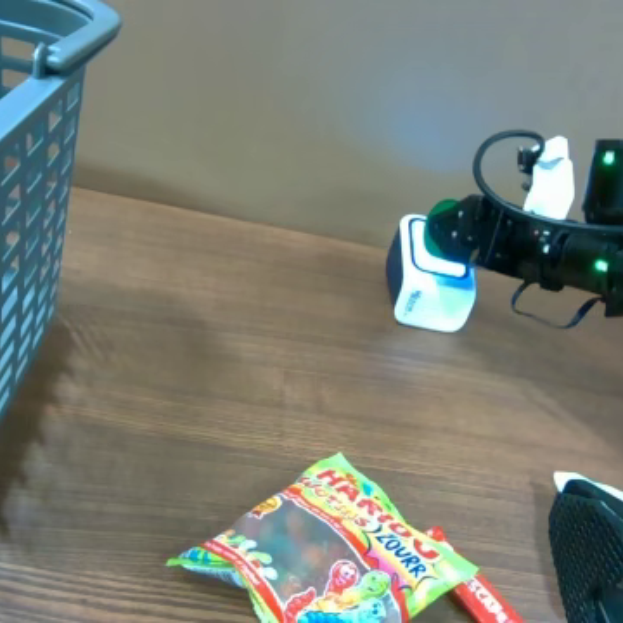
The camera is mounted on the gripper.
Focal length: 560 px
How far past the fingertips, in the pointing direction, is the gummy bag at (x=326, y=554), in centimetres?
18.6 cm
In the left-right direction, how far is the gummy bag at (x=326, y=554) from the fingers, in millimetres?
right by 34 mm
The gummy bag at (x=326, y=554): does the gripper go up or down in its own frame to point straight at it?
down
